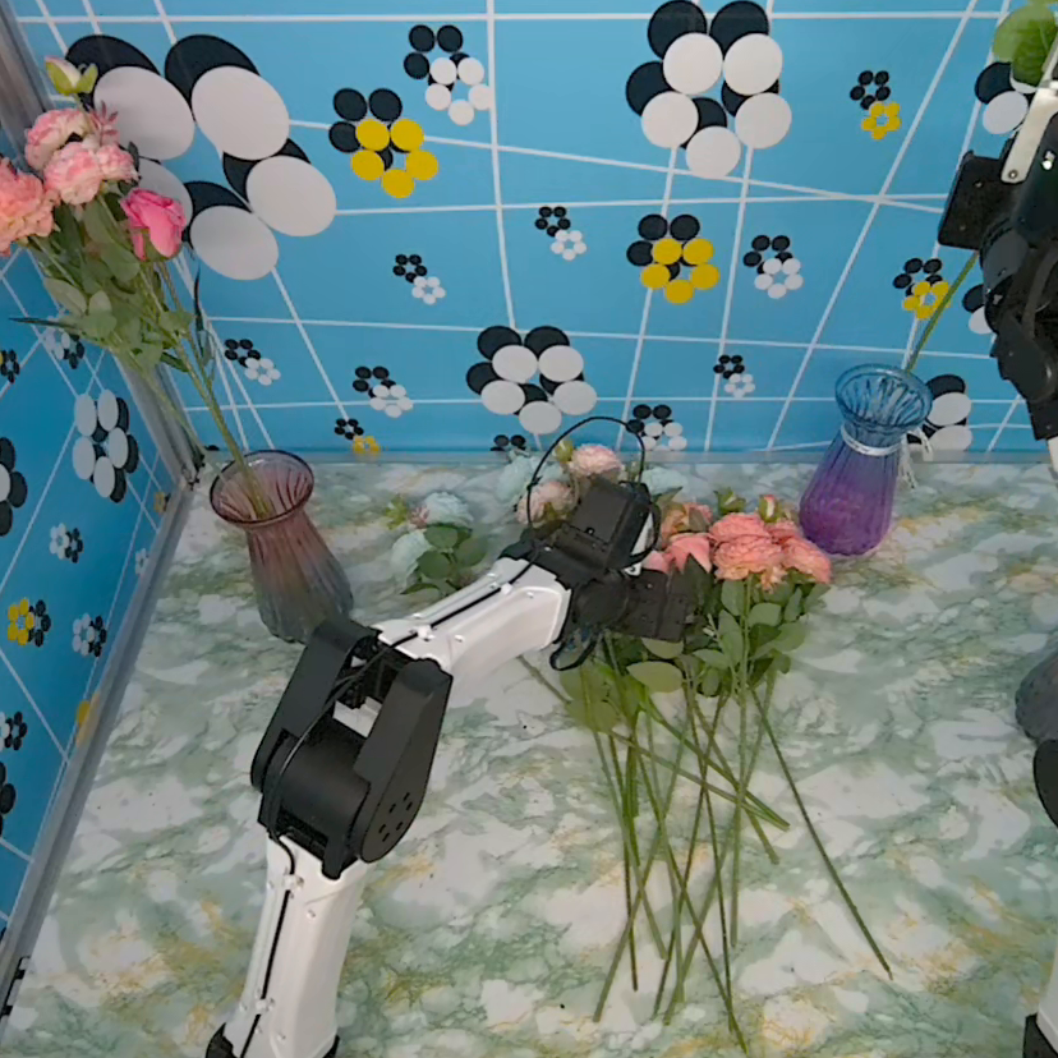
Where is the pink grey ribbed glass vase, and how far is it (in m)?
(304, 597), 0.992 m
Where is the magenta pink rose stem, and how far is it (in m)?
(153, 220), 0.798 m
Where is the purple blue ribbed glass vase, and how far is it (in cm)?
(850, 492), 119.1 cm
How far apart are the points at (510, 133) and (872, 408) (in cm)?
48.0
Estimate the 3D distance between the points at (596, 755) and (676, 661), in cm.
12.7
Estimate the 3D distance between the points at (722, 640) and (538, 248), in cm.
47.1
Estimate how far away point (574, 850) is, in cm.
90.1
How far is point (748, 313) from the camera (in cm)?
110.5
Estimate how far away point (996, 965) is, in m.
0.833
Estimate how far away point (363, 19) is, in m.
0.852
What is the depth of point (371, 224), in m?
1.011
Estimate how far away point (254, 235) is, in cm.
101.9
